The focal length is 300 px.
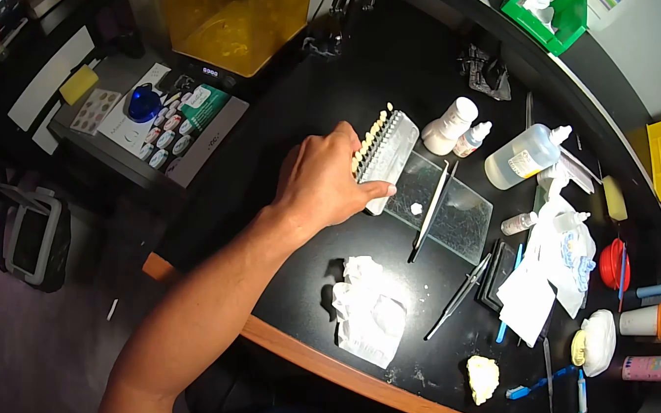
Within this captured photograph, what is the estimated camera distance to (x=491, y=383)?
0.955 ft

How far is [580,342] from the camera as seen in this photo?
34.2 centimetres

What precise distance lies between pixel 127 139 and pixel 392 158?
0.51m

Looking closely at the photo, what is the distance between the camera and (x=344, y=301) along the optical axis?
0.971 ft

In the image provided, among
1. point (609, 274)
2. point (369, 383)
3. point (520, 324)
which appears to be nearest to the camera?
point (369, 383)

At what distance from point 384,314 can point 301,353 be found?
0.331 ft

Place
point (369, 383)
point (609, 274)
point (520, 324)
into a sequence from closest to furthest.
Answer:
1. point (369, 383)
2. point (520, 324)
3. point (609, 274)

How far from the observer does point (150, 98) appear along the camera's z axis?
510 mm

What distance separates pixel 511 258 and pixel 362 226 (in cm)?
21.8

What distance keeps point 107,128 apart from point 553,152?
789 mm

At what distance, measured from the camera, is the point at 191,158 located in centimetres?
51.6

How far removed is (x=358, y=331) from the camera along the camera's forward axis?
0.990 feet

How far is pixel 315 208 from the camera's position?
271 millimetres

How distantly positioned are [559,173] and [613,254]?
226 mm

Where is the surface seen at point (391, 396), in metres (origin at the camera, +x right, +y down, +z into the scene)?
(0.068, 0.211, 0.284)

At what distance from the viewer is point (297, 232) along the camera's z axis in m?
0.27

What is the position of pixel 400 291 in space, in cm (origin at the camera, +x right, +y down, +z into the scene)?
(7.8, 9.4, 32.2)

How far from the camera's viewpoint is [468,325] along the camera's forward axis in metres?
0.34

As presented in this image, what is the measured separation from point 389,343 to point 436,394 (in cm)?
9.9

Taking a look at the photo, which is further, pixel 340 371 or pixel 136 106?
pixel 136 106

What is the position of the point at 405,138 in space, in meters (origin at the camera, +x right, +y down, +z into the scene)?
(0.097, -0.092, 0.384)

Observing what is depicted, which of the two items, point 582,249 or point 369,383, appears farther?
point 582,249
